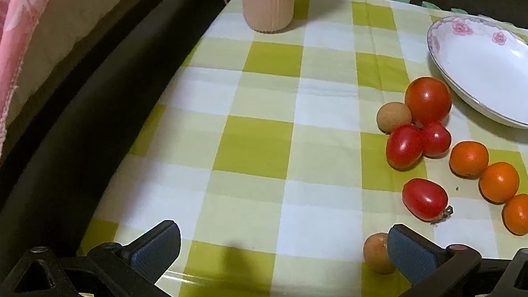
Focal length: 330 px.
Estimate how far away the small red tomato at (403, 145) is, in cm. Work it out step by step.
True size ~ 3.2 cm
Opposite edges: (400, 126), (407, 167)
Size in the image = sqrt((407 - 400)**2 + (167 - 126)**2) = 42 px
Distance = focal length * true size / size in the image = 330 * 3.2 / 42 = 25.1 cm
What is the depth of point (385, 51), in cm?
34.4
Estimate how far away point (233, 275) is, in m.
0.194
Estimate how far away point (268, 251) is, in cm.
20.6
